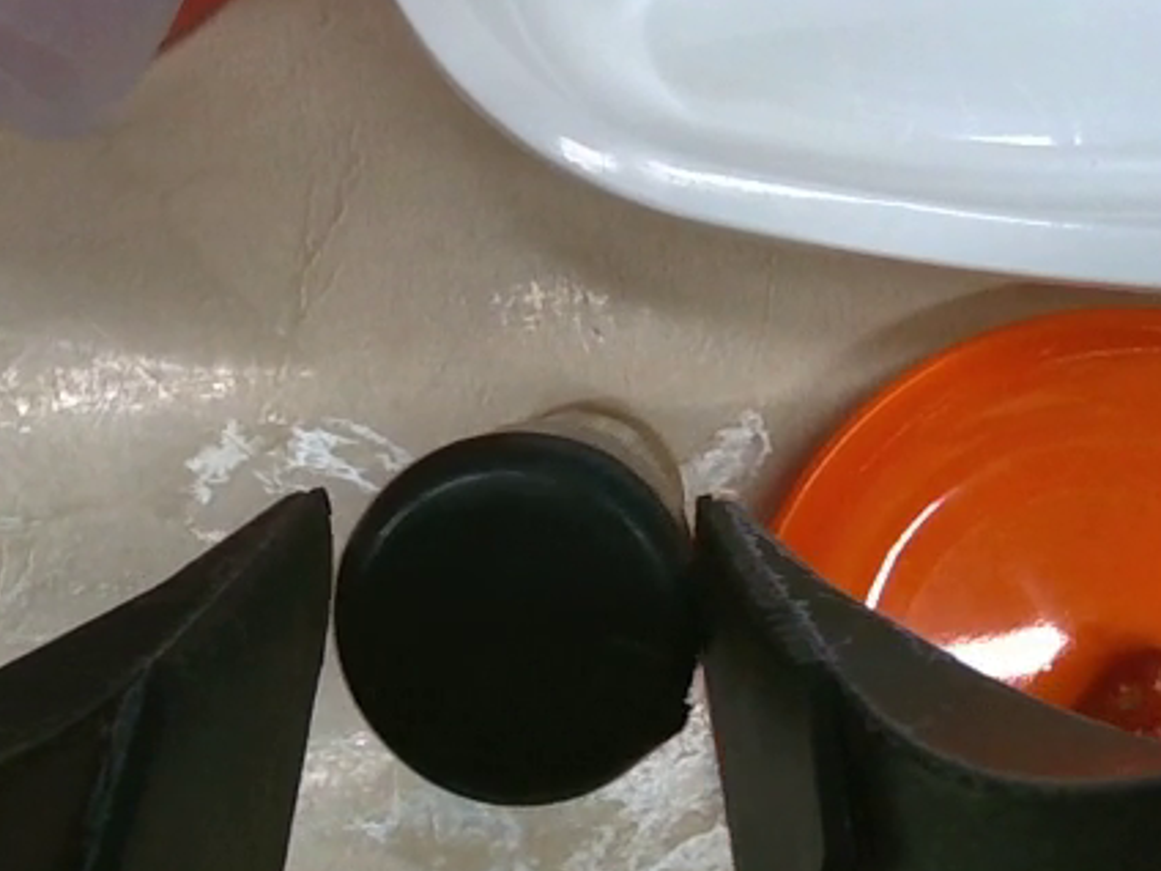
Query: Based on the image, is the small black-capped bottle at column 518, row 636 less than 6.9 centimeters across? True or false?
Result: true
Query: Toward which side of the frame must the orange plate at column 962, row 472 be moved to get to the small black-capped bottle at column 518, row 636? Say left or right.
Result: left
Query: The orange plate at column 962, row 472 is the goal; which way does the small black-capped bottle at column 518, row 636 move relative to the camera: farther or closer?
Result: farther
